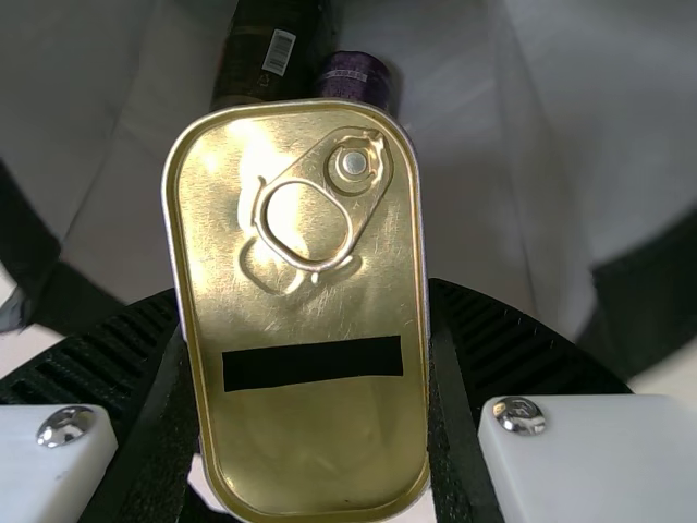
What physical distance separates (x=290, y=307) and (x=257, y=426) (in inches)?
1.11

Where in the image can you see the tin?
(310, 424)

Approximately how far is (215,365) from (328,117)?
0.059 meters

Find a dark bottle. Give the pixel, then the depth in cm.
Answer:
(266,53), 28.2 cm

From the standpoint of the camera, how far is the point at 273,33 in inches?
11.24

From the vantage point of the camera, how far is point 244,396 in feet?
0.312

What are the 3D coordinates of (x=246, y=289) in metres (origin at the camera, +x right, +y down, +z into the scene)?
(-0.022, 0.006, 0.093)

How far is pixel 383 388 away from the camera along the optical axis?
96 mm

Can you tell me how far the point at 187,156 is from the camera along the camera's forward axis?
3.53 inches

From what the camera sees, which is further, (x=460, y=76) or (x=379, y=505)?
(x=460, y=76)

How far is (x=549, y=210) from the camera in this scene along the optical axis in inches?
11.41

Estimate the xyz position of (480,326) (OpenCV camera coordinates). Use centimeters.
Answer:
(2.9, 1.4, 9.3)

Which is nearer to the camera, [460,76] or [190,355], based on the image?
[190,355]

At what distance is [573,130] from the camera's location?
0.311 meters

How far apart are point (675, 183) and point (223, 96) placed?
0.311 metres

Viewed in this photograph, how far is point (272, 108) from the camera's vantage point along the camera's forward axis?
0.089m

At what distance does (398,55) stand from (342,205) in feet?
0.996

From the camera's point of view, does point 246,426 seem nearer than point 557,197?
Yes

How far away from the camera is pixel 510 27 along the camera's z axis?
349 mm
